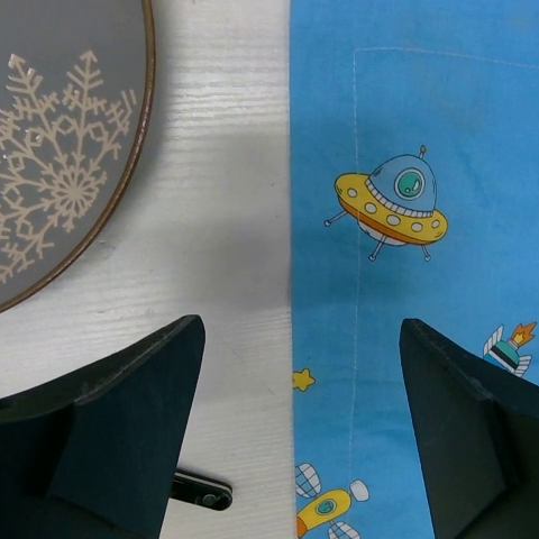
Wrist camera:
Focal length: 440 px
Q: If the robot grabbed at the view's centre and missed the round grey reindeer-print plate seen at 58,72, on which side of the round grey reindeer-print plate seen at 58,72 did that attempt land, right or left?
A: right
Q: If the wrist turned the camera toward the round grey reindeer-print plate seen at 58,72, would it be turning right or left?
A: left
